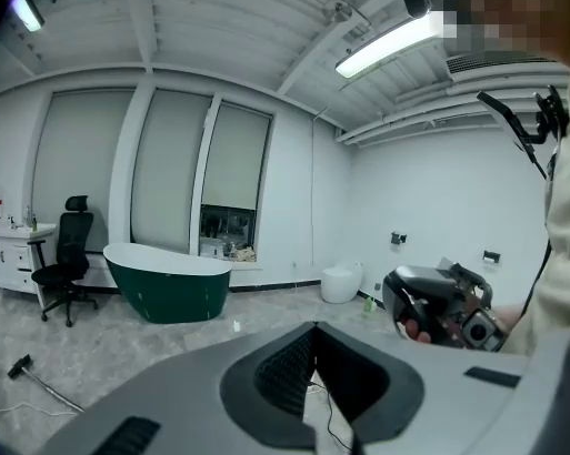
Input: Depth reading at the spot at pixel <232, 213>? (in m)
Output: 2.31 m
Input: Which lies at a shorter distance from the camera: the spot at pixel <412, 330> or the spot at pixel <383, 246>?
Output: the spot at pixel <412, 330>
Input: Could you figure out which of the spot at pixel <326, 125> and the spot at pixel <431, 153> is farther away?
Output: the spot at pixel <326, 125>
Input: How far off is the spot at pixel <342, 97> from whoever took this picture? (in m)
Output: 1.94 m
Input: Depth estimate for the spot at pixel <345, 280>, please. (in m)
Output: 2.05 m
Input: The spot at pixel <326, 125> from the spot at pixel <232, 213>, distance? (in m)
Output: 2.02 m
